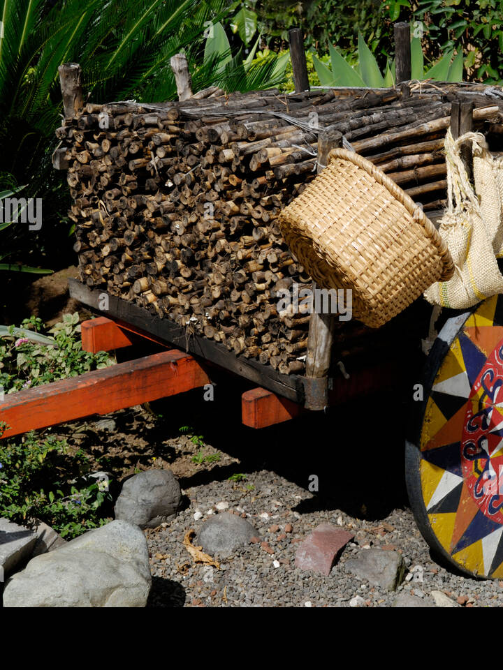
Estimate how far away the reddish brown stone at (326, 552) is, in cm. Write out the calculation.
Endpoints: (335, 525), (305, 571)
Physical span ~ 21.4 cm
Span in the image = sqrt((335 - 305)**2 + (571 - 525)**2) = 55 px
Focal length ~ 890 px
Distance from the camera = focal length * physical span / span in the image = 890 * 21.4 / 55 = 346.3 cm
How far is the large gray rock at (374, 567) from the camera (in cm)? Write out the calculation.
Endpoints: (345, 569), (403, 569)
Physical span ~ 21.9 cm
Span in the image = 403 - 345 = 58 px
Distance from the camera = focal length * physical span / span in the image = 890 * 21.9 / 58 = 336.1 cm
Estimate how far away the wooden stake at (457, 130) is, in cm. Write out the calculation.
Endpoints: (469, 100), (468, 177)
Physical span ~ 24.9 cm
Span in the image = sqrt((469 - 468)**2 + (177 - 100)**2) = 77 px
Distance from the camera = focal length * physical span / span in the image = 890 * 24.9 / 77 = 287.8 cm
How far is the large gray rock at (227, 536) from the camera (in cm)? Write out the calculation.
Endpoints: (196, 534), (257, 534)
Physical span ~ 24.6 cm
Span in the image = 257 - 196 = 61 px
Distance from the camera = focal length * physical span / span in the image = 890 * 24.6 / 61 = 358.9 cm
